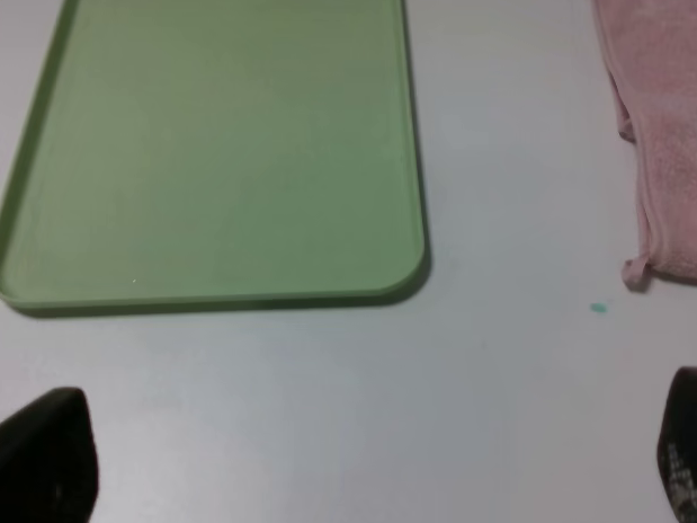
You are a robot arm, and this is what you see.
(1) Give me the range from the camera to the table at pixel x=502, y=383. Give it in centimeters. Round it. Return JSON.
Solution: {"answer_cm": 36}
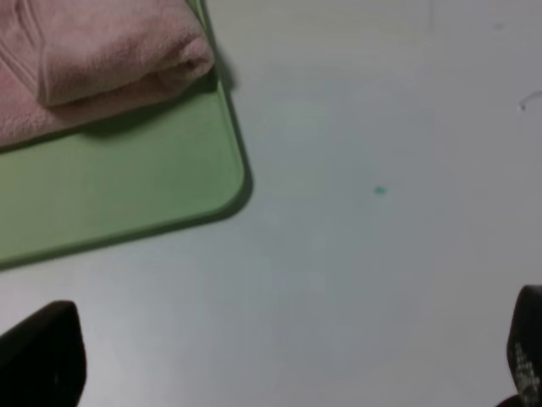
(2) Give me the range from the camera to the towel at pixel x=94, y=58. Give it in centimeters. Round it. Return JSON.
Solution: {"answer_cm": 36}
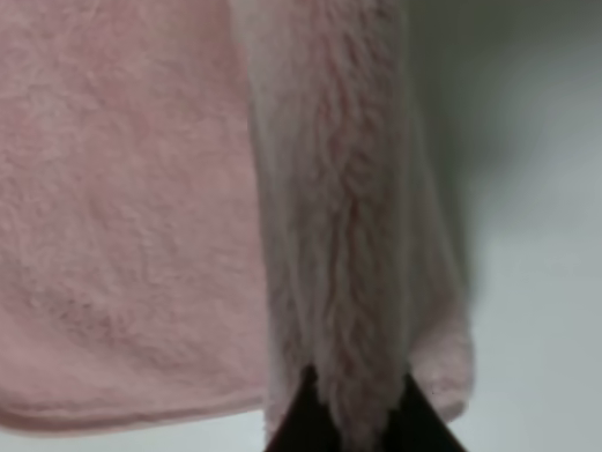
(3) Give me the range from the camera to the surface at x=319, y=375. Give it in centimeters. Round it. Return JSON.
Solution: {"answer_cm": 11}
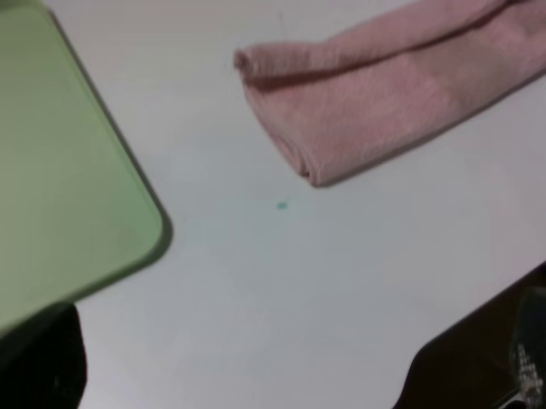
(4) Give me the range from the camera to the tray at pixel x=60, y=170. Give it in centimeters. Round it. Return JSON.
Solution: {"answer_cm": 46}
